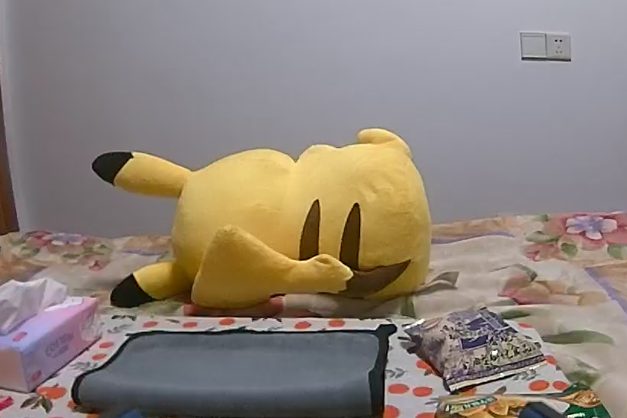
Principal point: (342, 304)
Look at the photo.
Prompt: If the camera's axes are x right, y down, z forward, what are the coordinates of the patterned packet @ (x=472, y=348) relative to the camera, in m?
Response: (0.138, 0.071, 0.555)

